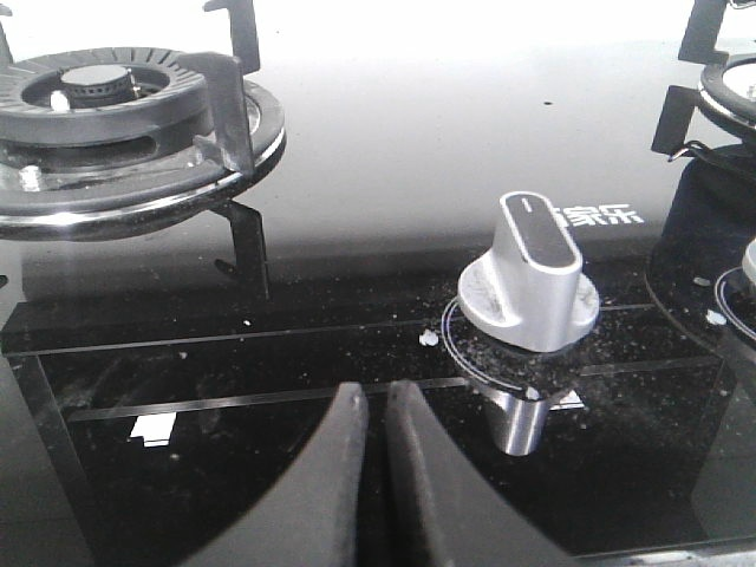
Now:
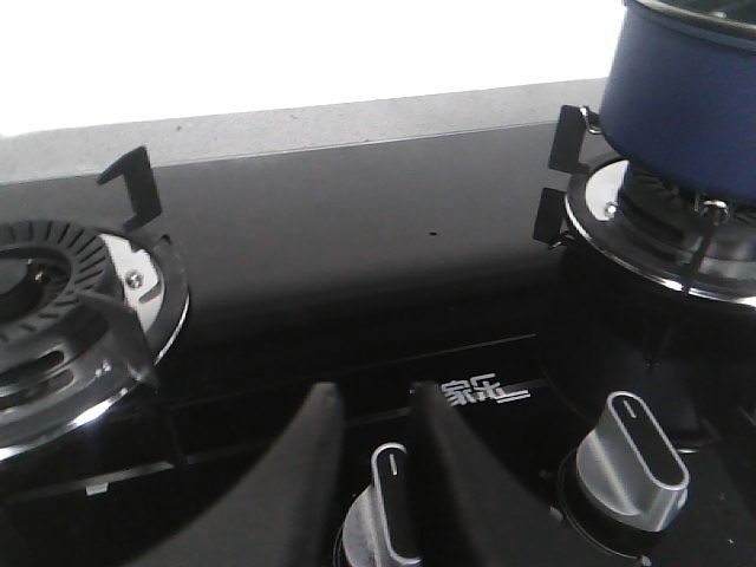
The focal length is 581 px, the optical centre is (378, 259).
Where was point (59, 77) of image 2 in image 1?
out of view
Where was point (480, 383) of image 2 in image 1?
[611, 210]
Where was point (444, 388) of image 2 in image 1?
[567, 211]
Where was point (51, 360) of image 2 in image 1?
[142, 149]
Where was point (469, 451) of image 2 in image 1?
on the gripper
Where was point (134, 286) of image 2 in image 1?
hidden
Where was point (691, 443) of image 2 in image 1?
out of view
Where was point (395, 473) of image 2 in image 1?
[530, 210]
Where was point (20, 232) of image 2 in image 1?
[123, 54]
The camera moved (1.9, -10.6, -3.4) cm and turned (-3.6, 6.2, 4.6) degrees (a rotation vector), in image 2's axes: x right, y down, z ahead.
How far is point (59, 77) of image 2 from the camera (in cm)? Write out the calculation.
Same point in image 1: out of view, so can't triangulate
Depth: about 48.2 cm
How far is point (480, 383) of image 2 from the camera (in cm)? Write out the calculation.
Same point in image 1: (611, 210)
Lens distortion: small
With the camera's turn undone = (611, 210) rotated by (3.6, -6.2, -4.6) degrees = (536, 160)
Disparity in y = 160 - 383 = -223 px
Pixels from centre = 160 - 259 = -99 px
Depth = (focal length * move down - pixels from centre * move ahead) / disparity = (581 * (-10.6) - (-99) * (-3.4)) / (-223) = (-6158.6 - 336.6) / (-223) = -6495.2 / (-223) = 29.1 cm
